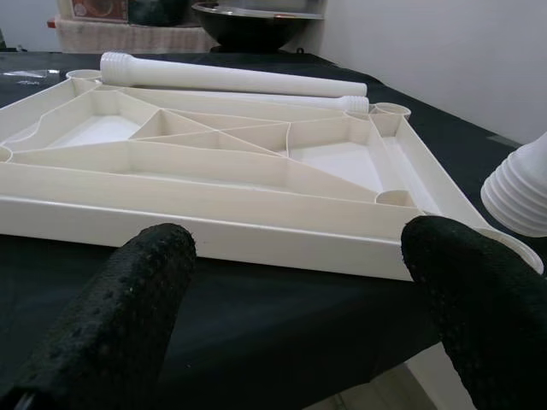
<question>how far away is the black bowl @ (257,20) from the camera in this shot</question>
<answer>35.9 inches</answer>
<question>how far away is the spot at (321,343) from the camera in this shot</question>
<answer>8.7 inches</answer>
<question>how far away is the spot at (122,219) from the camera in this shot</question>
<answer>9.0 inches</answer>
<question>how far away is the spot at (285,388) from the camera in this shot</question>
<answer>8.7 inches</answer>
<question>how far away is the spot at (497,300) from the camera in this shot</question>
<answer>2.5 inches</answer>
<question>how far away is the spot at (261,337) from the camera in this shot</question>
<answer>8.1 inches</answer>
